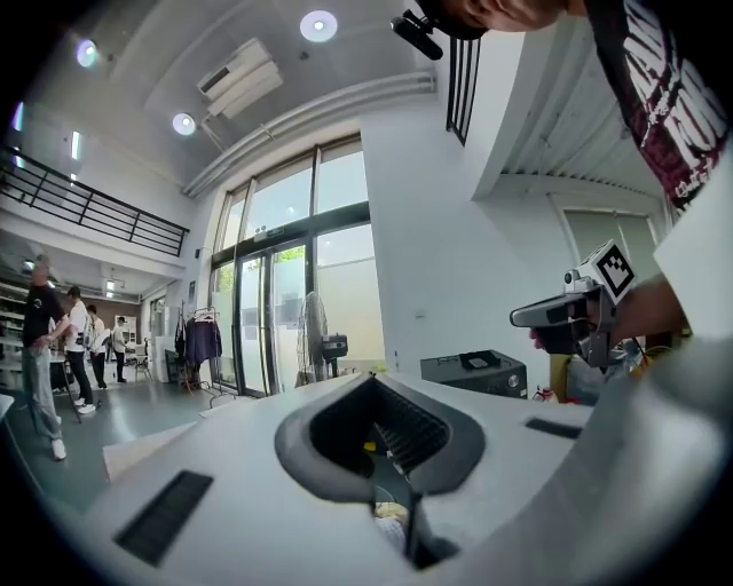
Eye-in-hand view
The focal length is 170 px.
(1) Depth reading at pixel x=415, y=159? Tell me briefly.
Solution: Depth: 1.84 m.
(2) Find a dark box and give the pixel.
Solution: x=472, y=372
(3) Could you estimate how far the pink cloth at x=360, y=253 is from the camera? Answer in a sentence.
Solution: I can't find the pink cloth in this picture.
